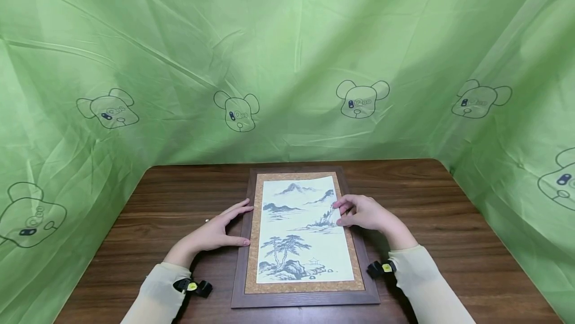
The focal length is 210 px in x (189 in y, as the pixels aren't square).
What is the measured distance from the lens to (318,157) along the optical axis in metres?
0.687

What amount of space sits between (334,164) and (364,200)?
227mm

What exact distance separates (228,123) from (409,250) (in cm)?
51.6

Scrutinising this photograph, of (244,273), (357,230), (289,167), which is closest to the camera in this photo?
(244,273)

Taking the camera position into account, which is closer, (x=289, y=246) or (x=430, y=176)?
(x=289, y=246)

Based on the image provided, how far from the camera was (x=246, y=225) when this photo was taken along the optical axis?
539 mm

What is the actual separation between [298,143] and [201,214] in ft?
1.178

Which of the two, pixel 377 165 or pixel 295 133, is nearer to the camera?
pixel 295 133

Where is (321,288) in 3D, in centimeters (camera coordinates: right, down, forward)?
(6.7, 29.6, 44.0)

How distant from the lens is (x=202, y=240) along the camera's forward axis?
1.456 ft

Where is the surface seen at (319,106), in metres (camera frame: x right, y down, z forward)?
(0.077, -0.157, 0.538)

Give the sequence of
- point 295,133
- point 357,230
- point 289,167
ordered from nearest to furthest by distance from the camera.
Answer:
point 357,230 < point 295,133 < point 289,167

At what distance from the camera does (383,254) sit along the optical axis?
507mm

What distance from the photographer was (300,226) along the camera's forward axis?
532 millimetres

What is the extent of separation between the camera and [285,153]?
0.672m

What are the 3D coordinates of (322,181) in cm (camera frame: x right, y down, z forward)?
(10.0, 6.6, 62.1)

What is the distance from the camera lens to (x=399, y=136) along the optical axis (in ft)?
2.007

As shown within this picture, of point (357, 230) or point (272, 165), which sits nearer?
point (357, 230)

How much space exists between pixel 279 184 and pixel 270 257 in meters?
0.224

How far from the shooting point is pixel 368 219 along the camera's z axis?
44.8cm

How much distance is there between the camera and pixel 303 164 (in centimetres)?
68.9

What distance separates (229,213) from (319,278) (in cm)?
26.3

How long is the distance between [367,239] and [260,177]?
0.350 metres
